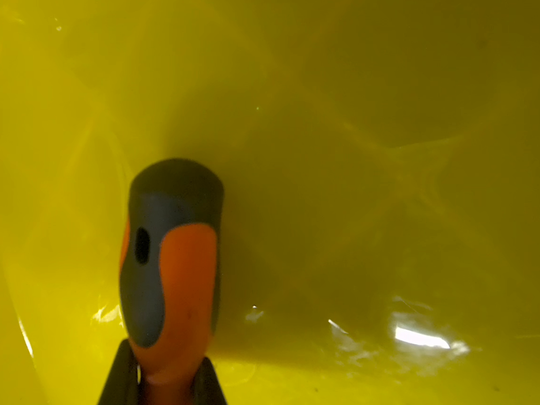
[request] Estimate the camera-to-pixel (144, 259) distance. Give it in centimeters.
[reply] 6.6 centimeters.
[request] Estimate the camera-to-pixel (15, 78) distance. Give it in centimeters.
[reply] 7.3 centimeters.
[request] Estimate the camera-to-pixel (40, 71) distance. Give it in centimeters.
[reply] 7.3 centimeters.
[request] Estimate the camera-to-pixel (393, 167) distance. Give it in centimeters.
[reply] 7.8 centimeters.
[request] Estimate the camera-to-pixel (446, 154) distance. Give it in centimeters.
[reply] 7.6 centimeters.
